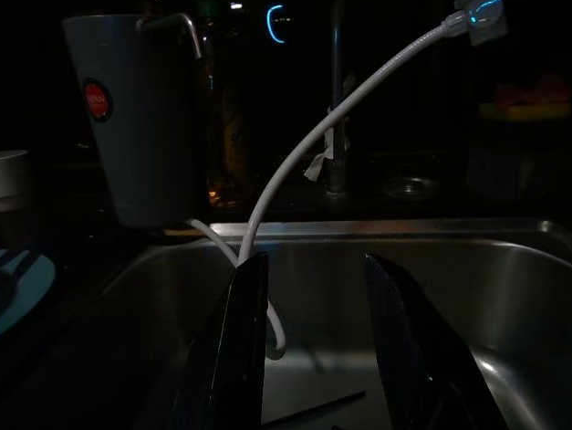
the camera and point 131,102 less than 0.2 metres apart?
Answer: no
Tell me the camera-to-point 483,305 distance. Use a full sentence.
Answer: Measured from the camera, point 483,305 is 0.433 metres away.
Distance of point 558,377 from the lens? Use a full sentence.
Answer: The distance from the camera to point 558,377 is 0.371 metres.
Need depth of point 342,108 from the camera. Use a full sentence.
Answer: Along the camera's viewing axis, point 342,108 is 0.354 metres out.
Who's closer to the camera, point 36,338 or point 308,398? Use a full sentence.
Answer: When point 36,338 and point 308,398 are compared by distance to the camera, the closer is point 36,338.
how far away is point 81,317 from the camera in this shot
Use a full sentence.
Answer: In camera coordinates, point 81,317 has a depth of 0.337 metres.
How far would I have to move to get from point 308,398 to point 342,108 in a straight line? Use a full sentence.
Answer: The distance of point 308,398 from point 342,108 is about 0.338 metres.
